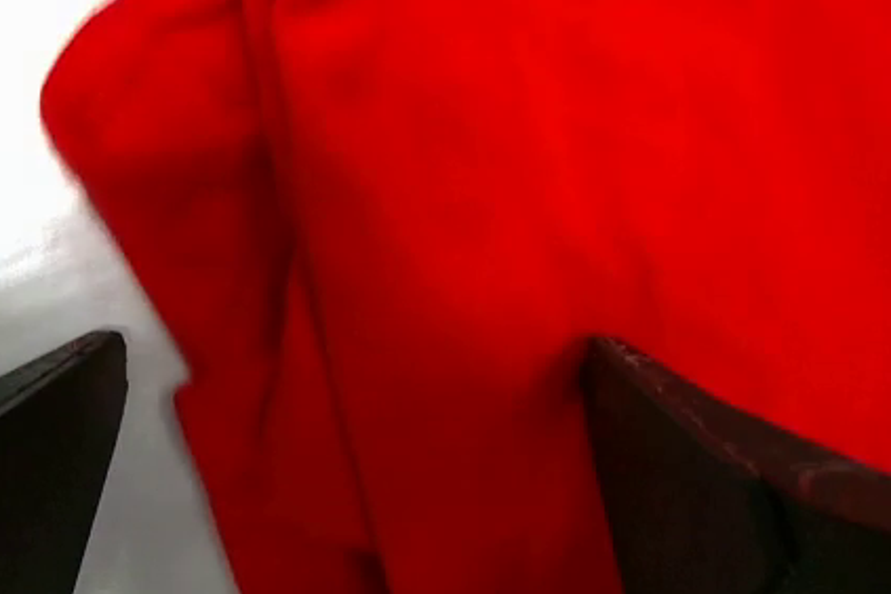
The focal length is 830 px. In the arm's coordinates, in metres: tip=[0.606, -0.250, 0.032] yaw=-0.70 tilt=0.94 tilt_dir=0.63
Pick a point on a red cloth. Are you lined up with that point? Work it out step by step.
Red cloth: at (523, 51)
Where the gripper would land, going straight down: (348, 353)
Gap right in the picture: about 0.029 m
Gap up in the picture: about 0.054 m
Picture right, in the arm's axes = (cos(yaw), sin(yaw)) = (cos(-0.70), sin(-0.70)) = (0.765, -0.644)
Picture up, in the arm's axes = (-sin(yaw), cos(yaw)) = (0.644, 0.765)
Move = gap right * picture right + gap up * picture up = 0.029 * (0.765, -0.644) + 0.054 * (0.644, 0.765) = (0.057, 0.023) m
Goal = tip + move = (0.606, -0.250) + (0.057, 0.023) = (0.663, -0.227) m
Distance to move = sqrt(0.057^2 + 0.023^2) = 0.061 m
Lined up (within 0.02 m)? 0.061 >= 0.02, so no
